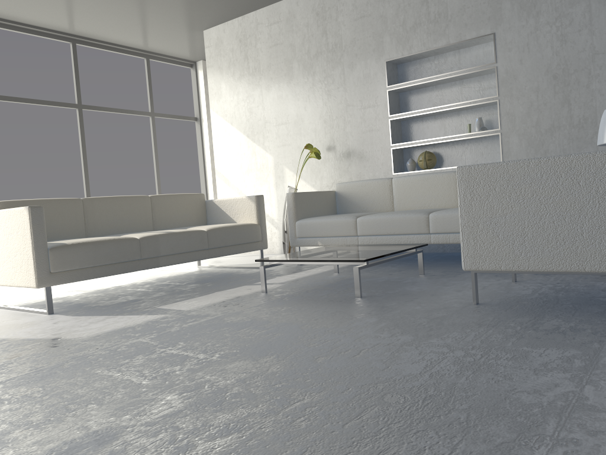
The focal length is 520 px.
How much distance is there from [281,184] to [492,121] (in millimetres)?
2102

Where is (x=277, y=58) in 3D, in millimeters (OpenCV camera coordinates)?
(-258, -1684, 5250)

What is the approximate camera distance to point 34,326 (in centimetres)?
255

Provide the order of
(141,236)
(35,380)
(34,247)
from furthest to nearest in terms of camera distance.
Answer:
(141,236), (34,247), (35,380)

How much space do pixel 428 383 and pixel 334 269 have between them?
2.27m

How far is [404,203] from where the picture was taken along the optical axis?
14.1 feet

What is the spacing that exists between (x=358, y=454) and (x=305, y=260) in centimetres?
183

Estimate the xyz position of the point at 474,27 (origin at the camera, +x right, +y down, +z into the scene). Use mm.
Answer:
(1332, -1548, 4067)

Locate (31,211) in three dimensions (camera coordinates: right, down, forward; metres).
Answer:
(-1.44, -0.08, 2.77)

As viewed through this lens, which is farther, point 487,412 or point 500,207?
point 500,207

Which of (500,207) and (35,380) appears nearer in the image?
(35,380)

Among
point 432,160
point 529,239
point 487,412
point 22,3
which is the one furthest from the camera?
point 22,3

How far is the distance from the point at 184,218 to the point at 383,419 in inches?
135

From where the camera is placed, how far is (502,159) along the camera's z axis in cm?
402

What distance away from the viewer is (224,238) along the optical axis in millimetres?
3862

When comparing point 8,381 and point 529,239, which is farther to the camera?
point 529,239

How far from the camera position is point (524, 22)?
12.6ft

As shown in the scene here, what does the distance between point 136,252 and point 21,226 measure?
2.20ft

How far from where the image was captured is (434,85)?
177 inches

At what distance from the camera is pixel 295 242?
4244mm

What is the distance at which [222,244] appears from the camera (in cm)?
384

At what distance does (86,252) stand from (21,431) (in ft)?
6.11

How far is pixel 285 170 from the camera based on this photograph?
5302 millimetres
